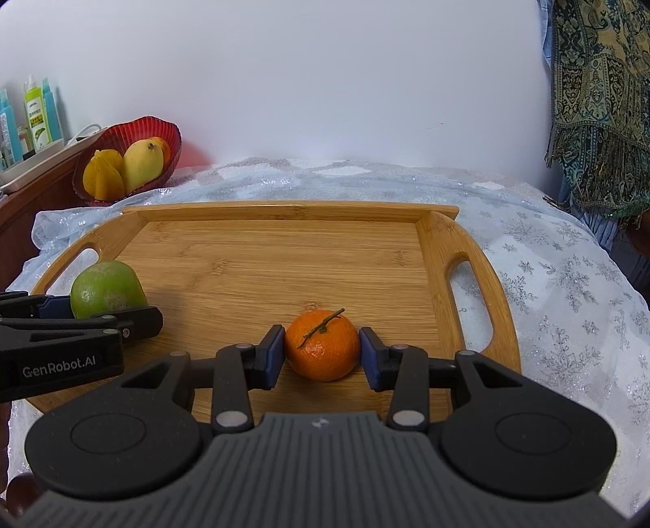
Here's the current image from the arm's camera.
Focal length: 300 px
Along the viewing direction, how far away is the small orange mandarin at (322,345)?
~13 cm
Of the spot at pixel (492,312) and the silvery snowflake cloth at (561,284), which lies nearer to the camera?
The spot at pixel (492,312)
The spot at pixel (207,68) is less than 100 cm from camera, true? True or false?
True
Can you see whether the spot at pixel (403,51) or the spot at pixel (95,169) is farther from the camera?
The spot at pixel (403,51)
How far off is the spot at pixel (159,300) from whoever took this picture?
~21 cm
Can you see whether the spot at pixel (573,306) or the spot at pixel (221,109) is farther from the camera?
The spot at pixel (221,109)
